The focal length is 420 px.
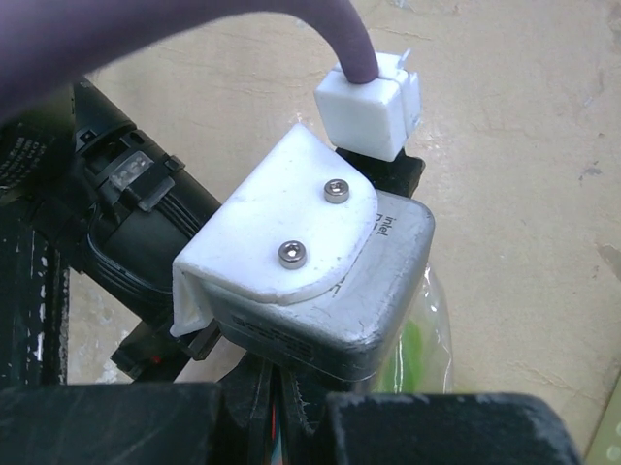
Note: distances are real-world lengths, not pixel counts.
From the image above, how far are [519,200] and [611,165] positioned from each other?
71 mm

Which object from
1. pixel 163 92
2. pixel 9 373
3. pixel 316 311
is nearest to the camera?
pixel 316 311

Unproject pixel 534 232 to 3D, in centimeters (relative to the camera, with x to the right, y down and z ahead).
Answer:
(15.2, 0.0, 29.6)

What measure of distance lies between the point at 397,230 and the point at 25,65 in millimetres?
69

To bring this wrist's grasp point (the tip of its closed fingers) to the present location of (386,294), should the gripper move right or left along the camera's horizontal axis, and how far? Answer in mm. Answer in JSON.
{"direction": "right", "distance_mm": 26}

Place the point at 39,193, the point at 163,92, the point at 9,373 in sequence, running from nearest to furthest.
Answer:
the point at 39,193 < the point at 9,373 < the point at 163,92

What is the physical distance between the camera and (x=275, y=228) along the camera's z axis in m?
0.088

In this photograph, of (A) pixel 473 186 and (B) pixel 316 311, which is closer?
(B) pixel 316 311

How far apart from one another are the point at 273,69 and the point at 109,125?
0.646ft

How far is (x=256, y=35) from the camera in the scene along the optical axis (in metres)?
0.319

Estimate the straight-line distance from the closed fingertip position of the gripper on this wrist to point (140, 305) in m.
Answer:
0.050

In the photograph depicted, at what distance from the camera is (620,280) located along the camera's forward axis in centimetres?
29.1

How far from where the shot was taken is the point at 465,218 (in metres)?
0.296

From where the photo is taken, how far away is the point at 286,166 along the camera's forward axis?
0.097 m

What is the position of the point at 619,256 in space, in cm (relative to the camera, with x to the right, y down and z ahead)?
(20.7, 1.6, 29.4)

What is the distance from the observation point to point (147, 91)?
30.8 centimetres

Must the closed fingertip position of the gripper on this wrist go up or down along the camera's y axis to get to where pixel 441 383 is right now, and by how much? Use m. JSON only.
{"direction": "down", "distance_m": 0.057}

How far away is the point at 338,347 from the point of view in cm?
7.8

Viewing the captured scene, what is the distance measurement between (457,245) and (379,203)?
0.216 m

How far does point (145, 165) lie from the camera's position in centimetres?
14.3

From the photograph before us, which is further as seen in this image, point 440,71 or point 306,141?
point 440,71

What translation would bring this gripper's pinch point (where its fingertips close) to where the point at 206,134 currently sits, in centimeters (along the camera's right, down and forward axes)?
(-6.4, -10.9, 15.7)

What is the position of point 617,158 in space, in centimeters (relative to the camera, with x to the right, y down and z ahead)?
(21.6, -5.2, 30.8)

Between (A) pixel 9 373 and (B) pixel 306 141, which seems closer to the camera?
(B) pixel 306 141

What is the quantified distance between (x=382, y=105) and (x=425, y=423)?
8.0cm

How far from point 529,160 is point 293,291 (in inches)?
11.07

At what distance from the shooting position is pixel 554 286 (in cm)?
28.9
